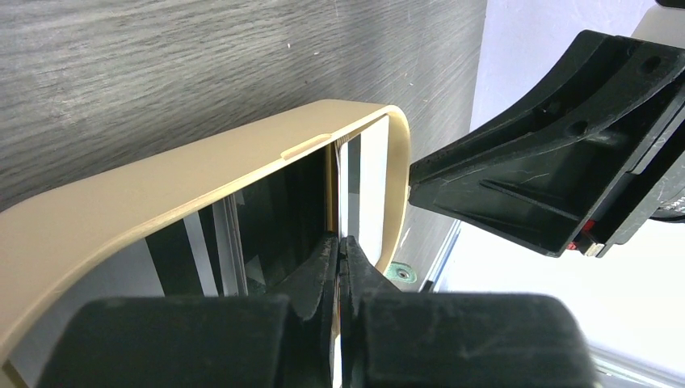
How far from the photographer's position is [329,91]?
0.188 m

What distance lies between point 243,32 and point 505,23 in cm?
48.6

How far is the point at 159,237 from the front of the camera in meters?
0.103

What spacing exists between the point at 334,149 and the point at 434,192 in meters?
0.070

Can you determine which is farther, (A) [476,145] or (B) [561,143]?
(A) [476,145]

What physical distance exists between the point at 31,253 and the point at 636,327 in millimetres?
877

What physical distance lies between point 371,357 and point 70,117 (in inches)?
3.85

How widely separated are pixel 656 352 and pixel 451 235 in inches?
17.73

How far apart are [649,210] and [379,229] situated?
0.414 ft

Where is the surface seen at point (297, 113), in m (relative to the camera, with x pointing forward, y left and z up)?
(0.142, 0.018, 0.034)

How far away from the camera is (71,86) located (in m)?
0.087

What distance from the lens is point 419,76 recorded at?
0.999 feet

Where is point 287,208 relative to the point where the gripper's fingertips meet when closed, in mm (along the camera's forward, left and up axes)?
(21, 24, 12)

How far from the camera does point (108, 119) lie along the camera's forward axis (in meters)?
0.096

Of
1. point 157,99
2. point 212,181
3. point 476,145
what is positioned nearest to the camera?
point 212,181

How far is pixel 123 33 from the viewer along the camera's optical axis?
0.308 feet

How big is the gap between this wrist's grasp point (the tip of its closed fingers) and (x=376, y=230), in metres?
0.049

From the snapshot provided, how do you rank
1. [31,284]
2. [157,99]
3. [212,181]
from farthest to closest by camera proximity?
[157,99]
[212,181]
[31,284]

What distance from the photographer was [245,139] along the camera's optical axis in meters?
0.114

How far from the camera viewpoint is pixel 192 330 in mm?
32

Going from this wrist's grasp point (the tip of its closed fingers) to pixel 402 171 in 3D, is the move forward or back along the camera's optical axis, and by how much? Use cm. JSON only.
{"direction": "forward", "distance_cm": 4.0}

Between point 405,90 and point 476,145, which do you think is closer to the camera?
point 476,145

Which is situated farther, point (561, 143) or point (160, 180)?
point (561, 143)

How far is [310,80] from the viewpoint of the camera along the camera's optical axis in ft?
0.563

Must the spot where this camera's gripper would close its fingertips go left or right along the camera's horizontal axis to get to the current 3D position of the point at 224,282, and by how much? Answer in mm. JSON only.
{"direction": "left", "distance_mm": 43}

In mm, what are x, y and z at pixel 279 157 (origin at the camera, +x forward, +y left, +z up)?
(99, 18, 11)

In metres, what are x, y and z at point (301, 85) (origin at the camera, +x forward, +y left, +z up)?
(0.167, 0.019, 0.053)
